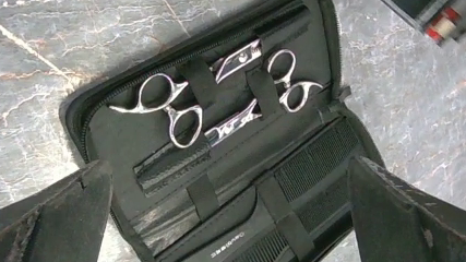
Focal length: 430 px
(1) Please estimate how far the silver scissors located at (248, 54) lies ahead of the gripper tips along its pointing axis. [m] Answer in a sentence.
Solution: The remaining forward travel before the fingers are even with the silver scissors located at (248, 54) is 0.146 metres.
(2) Along the line the hand is pointing, how far ahead of the fingertips does the strap located at (289, 226) lie? [m] Answer in a sentence.
Solution: The forward distance from the fingertips along the tool axis to the strap located at (289, 226) is 0.069 metres.
(3) In the direction the gripper is pointing, how far off is the zip case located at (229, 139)? [m] Answer in a sentence.
Solution: Looking down the gripper's axis, the fingertips are behind the zip case by 0.104 metres.
(4) State the lateral offset of the strap located at (289, 226) with respect to the gripper tips. [m] Answer in a sentence.
Solution: The lateral offset of the strap located at (289, 226) from the gripper fingertips is 0.046 metres right.
(5) left or right for the silver scissors located at (248, 54)
Answer in a sentence.
Solution: Relative to the gripper, the silver scissors located at (248, 54) are on the right.
